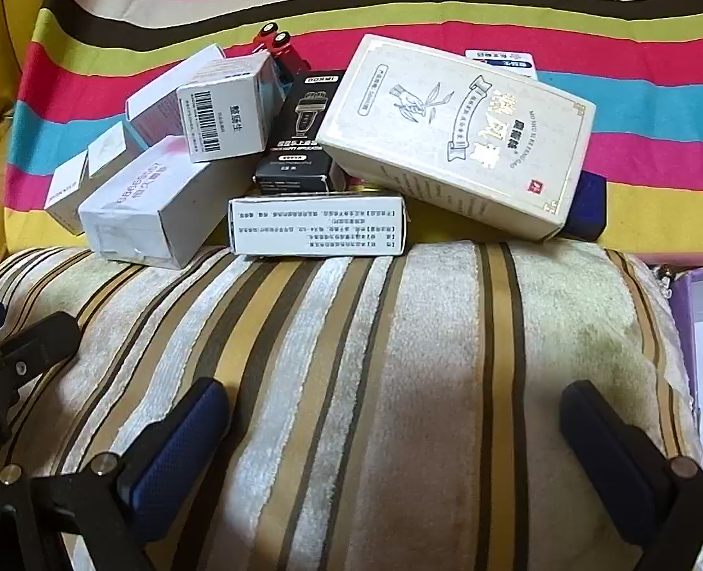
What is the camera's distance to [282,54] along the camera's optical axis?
0.794 ft

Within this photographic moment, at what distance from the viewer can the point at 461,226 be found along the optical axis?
0.561 feet

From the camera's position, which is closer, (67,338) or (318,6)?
(67,338)

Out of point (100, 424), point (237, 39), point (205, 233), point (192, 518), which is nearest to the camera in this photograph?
point (192, 518)

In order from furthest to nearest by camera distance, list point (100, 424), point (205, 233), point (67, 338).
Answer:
point (205, 233) > point (67, 338) > point (100, 424)

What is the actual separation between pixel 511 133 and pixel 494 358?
0.077 m

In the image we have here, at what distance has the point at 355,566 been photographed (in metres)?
0.072

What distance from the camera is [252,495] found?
0.087m

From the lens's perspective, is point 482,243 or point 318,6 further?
point 318,6

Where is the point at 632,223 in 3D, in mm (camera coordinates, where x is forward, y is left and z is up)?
(177, -154, 33)

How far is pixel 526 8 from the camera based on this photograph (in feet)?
0.884

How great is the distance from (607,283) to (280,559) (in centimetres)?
14.6

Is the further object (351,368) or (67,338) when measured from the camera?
(67,338)

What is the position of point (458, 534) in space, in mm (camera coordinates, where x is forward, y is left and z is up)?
(75, -23, -58)

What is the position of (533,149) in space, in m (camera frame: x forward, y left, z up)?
(0.120, -0.062, 0.047)

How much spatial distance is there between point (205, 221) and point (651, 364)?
0.201 m

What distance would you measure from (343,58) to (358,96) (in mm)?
171

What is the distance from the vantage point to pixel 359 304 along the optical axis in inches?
5.21

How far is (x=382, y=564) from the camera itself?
7.2 centimetres

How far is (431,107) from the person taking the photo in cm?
12.9

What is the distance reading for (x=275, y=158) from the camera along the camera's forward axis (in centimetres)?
18.7

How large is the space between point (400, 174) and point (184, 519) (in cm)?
13.1

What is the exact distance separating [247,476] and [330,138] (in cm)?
11.5
